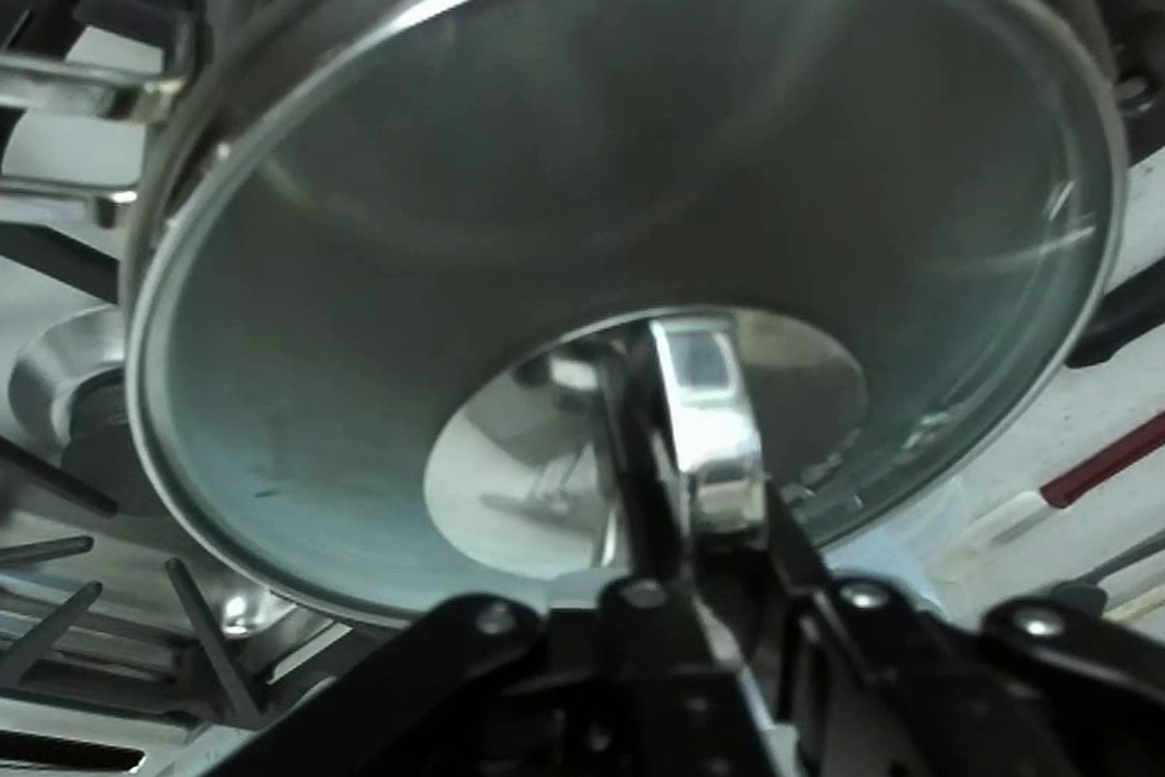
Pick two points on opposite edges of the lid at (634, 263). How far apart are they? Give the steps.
Physical span: about 16.7 cm
Edges: (144, 275), (1111, 253)
Apparent span = sqrt((1111 - 144)^2 + (275 - 253)^2) = 967 px
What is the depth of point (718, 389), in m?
0.159
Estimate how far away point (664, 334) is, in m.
0.165
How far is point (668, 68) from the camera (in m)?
0.141
